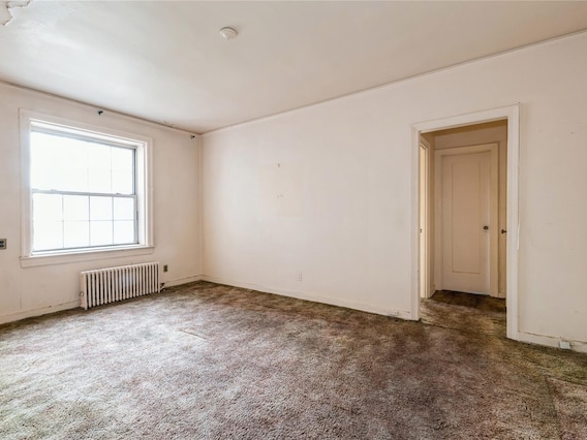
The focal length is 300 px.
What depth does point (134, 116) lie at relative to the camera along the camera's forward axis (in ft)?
14.4

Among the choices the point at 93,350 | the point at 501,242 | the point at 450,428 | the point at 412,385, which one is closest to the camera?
the point at 450,428

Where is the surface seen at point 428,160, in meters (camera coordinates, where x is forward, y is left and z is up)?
(4.31, -1.91, 0.85)

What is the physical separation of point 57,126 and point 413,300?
479 centimetres

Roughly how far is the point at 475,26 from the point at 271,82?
6.38 ft

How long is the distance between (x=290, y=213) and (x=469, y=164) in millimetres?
2780

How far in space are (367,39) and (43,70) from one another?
3.19 meters

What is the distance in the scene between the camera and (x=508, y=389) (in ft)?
6.62

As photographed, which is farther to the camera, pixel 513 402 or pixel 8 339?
pixel 8 339

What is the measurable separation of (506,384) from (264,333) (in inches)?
78.2

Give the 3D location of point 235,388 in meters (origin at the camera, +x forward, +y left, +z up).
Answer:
(2.03, 0.40, -1.15)

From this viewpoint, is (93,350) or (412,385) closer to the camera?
(412,385)

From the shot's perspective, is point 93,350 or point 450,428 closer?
point 450,428

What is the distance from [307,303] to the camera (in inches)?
159

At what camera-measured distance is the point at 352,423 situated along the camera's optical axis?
5.54 ft

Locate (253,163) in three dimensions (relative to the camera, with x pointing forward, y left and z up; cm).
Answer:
(473, 63, 89)

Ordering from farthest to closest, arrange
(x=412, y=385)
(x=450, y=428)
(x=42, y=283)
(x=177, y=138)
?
1. (x=177, y=138)
2. (x=42, y=283)
3. (x=412, y=385)
4. (x=450, y=428)

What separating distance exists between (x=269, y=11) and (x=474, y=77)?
83.0 inches

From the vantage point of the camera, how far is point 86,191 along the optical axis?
4.09 meters

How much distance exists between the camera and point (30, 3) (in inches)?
81.1

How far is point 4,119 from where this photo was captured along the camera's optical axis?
3.28 m

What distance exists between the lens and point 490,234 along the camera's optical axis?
4397 millimetres

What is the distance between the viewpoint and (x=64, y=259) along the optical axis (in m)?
3.76
